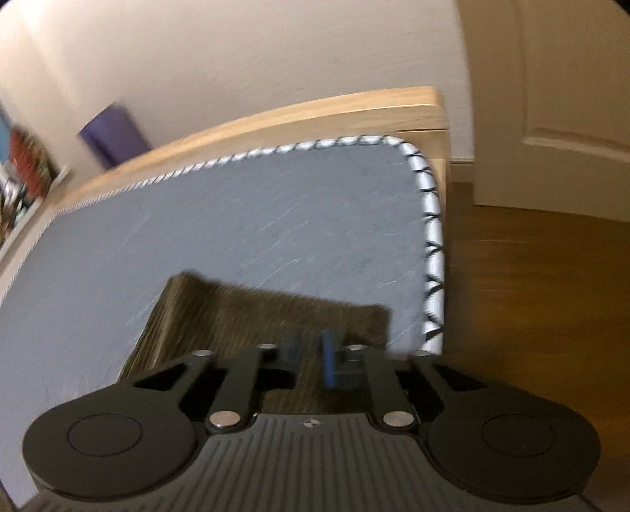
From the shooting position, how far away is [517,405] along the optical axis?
0.053 m

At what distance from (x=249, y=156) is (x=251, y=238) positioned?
0.199 metres

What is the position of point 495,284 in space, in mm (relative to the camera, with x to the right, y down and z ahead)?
(429, 47, 602)

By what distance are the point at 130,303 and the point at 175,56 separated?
2.614 ft

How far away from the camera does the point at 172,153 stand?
503 millimetres

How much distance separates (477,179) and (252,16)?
2.404 feet

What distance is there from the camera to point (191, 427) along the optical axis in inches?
2.01

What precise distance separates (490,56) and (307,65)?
45.0cm

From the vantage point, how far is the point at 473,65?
1.528ft

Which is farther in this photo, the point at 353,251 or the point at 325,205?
the point at 325,205

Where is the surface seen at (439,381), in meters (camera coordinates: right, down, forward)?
(0.034, 0.031, 0.069)

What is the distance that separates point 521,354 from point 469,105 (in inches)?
23.66

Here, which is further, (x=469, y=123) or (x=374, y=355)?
(x=469, y=123)

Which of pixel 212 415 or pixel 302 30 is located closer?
pixel 212 415

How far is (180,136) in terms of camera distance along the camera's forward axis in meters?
0.924

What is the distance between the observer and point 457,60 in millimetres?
509

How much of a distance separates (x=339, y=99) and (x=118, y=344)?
43.1 centimetres

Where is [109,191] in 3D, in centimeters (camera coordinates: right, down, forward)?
(-57.2, -20.4, 66.3)

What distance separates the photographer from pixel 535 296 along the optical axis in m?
0.545

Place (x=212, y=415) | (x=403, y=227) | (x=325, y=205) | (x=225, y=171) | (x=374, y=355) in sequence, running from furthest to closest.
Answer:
(x=225, y=171) > (x=325, y=205) > (x=403, y=227) > (x=374, y=355) > (x=212, y=415)

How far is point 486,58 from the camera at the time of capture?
436 millimetres

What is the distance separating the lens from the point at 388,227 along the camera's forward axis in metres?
0.256

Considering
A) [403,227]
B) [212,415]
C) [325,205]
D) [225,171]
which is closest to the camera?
[212,415]
